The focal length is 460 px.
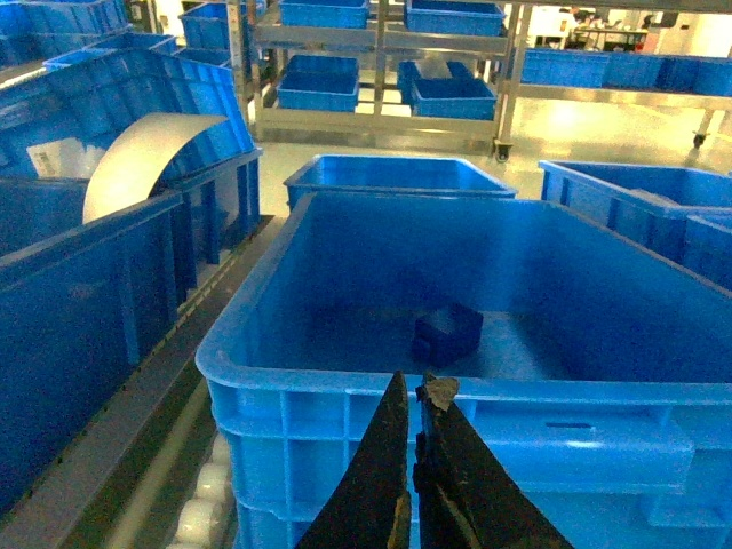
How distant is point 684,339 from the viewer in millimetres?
341

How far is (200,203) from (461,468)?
2.214 ft

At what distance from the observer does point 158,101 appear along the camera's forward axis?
59.6 centimetres

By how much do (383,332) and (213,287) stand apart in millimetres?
250

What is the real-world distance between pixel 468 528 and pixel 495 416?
0.135 metres

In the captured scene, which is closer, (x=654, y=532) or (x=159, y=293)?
(x=654, y=532)

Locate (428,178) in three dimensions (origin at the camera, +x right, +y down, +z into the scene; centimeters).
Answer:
(11.1, -23.3, 101.1)

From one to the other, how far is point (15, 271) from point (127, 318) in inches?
6.39

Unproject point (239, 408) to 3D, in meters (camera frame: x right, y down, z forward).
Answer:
(-0.060, 0.054, 0.200)

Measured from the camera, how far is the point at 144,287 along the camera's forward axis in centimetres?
48.4

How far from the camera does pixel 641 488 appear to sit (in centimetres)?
19.4

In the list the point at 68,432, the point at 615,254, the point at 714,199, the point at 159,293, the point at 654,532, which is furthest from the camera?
the point at 714,199

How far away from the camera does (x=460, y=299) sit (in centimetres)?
62.9

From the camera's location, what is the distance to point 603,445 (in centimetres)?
18.8

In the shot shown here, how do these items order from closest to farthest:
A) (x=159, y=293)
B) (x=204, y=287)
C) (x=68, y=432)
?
(x=68, y=432) → (x=159, y=293) → (x=204, y=287)

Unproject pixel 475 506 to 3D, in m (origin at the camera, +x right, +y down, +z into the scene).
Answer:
(0.014, 0.032, 0.066)

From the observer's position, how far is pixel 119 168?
1.678 feet

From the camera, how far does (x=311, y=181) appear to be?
83.6 cm

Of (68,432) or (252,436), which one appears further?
(68,432)

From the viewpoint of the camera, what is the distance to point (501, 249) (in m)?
0.606

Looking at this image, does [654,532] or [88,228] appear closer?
[654,532]

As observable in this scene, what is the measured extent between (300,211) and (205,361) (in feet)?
1.038

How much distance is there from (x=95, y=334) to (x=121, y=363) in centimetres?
6.2
